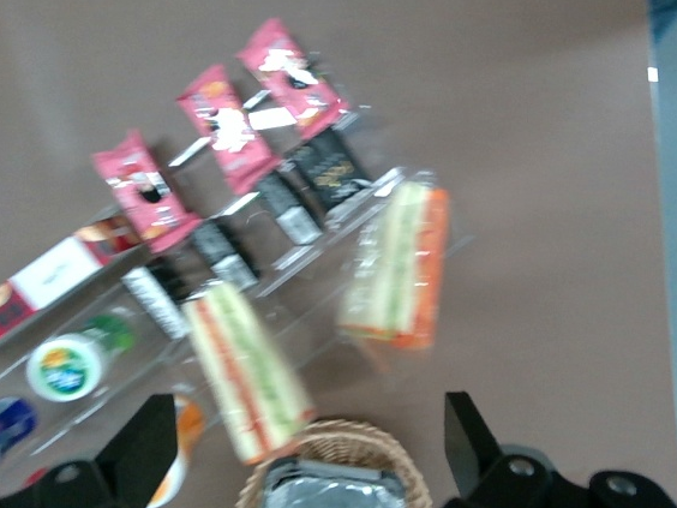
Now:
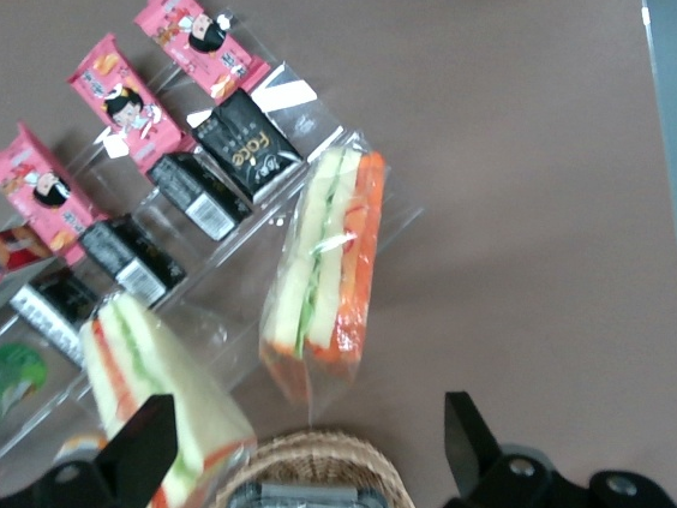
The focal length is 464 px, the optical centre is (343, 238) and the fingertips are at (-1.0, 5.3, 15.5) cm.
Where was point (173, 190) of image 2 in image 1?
[272, 200]
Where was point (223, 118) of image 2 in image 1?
[315, 147]
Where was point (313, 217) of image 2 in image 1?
[393, 236]
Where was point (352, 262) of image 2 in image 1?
[426, 272]
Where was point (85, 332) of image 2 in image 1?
[189, 308]
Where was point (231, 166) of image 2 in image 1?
[314, 185]
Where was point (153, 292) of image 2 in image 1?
[245, 281]
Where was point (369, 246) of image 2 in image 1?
[438, 262]
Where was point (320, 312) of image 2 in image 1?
[403, 307]
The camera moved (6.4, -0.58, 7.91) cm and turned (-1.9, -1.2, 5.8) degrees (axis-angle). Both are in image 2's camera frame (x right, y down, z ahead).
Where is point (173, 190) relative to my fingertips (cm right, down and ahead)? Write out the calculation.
In image 1: (272, 200)
Lens distortion: small
Without the rotation = (272, 200) rotated by (1.9, 1.2, -5.8) degrees = (277, 192)
Disparity in x = 277 - 173 = 104 px
Pixels from centre = 277 - 343 = -66 px
Depth = (focal length × move right - pixels from centre × move ahead) / disparity = (464 × 6.4 - (-66) × 7.91) / 104 = (2969.6 - (-522.06)) / 104 = 3491.66 / 104 = 33.6 cm
Right of the camera = (x - centre x) × depth / focal length = (173 - 343) × 33.6 / 464 = -12.3 cm
Down from the camera = (y - centre y) × depth / focal length = (190 - 238) × 33.6 / 464 = -3.5 cm
Offset = (right, down, depth) - fingertips = (-12.3, -3.5, 33.6) - (-1.0, 5.3, 15.5) = (-11.3, -8.8, 18.1) cm
Between the fingers? no
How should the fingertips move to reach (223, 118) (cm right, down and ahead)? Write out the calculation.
In image 1: (315, 147)
Lens distortion: small
Without the rotation = (315, 147) rotated by (1.9, 1.2, -5.8) degrees = (315, 134)
Disparity in x = 315 - 223 = 92 px
Pixels from centre = 315 - 343 = -28 px
Depth = (focal length × move right - pixels from centre × move ahead) / disparity = (464 × 6.4 - (-28) × 7.91) / 92 = (2969.6 - (-221.48)) / 92 = 3191.08 / 92 = 34.7 cm
Right of the camera = (x - centre x) × depth / focal length = (223 - 343) × 34.7 / 464 = -9.0 cm
Down from the camera = (y - centre y) × depth / focal length = (118 - 238) × 34.7 / 464 = -9.0 cm
Offset = (right, down, depth) - fingertips = (-9.0, -9.0, 34.7) - (-1.0, 5.3, 15.5) = (-8.0, -14.3, 19.2) cm
Between the fingers? no
